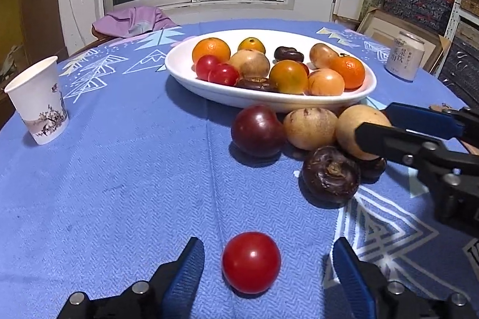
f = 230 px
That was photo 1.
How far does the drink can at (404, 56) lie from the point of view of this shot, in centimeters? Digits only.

32.7

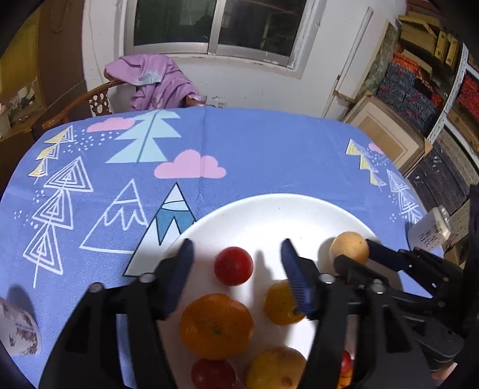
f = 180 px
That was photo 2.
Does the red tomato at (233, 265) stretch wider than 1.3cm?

yes

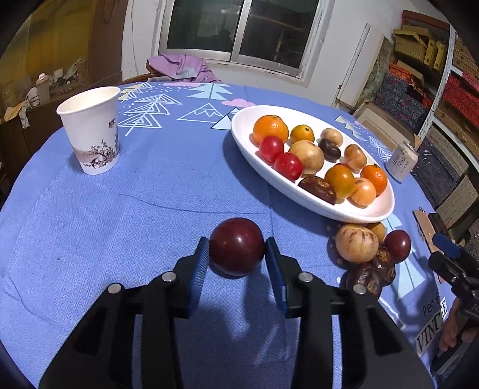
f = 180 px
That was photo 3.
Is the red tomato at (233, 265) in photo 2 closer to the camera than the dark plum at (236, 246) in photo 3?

no

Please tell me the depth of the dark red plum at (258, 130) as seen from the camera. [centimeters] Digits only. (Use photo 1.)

15.5

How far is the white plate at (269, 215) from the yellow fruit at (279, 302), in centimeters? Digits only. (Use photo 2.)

7.9

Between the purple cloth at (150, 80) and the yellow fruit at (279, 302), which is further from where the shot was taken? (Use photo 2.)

purple cloth

